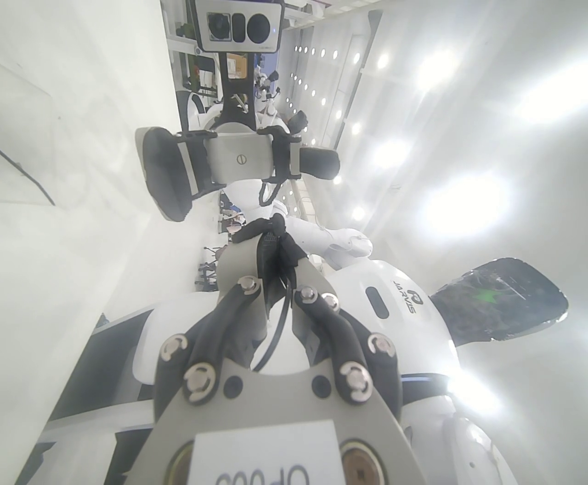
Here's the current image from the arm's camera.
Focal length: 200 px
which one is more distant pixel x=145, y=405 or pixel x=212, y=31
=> Pixel x=145, y=405.
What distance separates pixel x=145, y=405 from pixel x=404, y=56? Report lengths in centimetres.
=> 589.7 centimeters.
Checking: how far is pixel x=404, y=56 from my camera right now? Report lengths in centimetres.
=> 397.1 centimeters.
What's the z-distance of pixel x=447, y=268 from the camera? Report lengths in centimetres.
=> 370.9 centimeters.
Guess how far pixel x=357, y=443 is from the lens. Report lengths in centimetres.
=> 4.7 centimeters.
